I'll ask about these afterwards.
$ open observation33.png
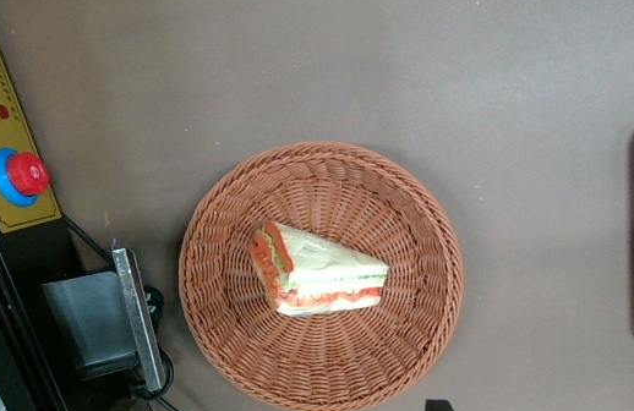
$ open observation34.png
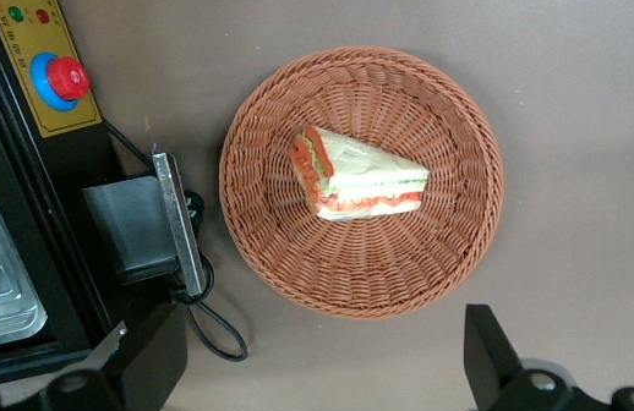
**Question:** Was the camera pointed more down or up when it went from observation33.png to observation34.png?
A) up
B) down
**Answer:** B

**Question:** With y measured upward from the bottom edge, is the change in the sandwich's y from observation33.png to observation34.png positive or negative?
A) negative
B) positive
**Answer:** B

